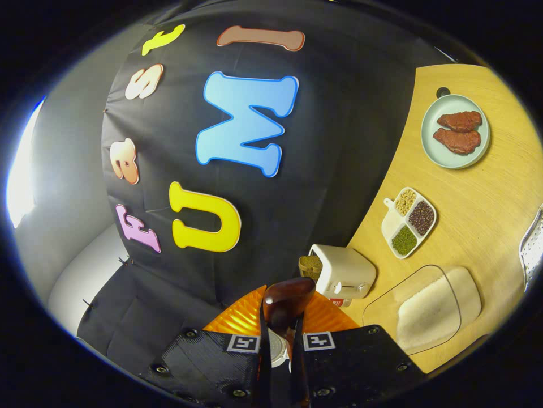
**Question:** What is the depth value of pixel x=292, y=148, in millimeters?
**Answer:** 494

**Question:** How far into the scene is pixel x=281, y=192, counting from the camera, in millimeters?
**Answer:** 566

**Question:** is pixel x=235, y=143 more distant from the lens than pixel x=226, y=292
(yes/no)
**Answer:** no

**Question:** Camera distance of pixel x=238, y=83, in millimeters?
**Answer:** 419

